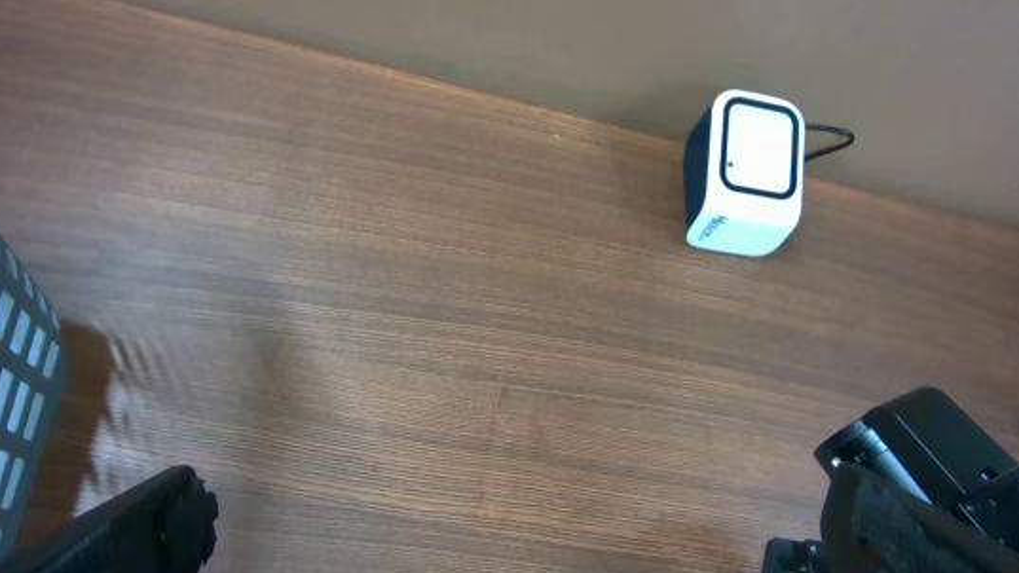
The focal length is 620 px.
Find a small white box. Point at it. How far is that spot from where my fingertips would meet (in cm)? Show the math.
Where the fingertips would meet: pixel (511, 497), depth ≈ 9.5 cm
Small white box: pixel (746, 139), depth ≈ 52.0 cm
Forward = object depth - fingertip depth = 52.0 - 9.5 = 42.5 cm
Right of the fingertips ≈ 19.5 cm
Down from the fingertips ≈ -15.3 cm
Distance = √(forward² + right² + down²) = √(42.5² + 19.5² + (-15.3)²) = 49.2 cm
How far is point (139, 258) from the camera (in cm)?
44.8
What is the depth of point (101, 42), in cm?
52.2
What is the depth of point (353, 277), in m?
0.477
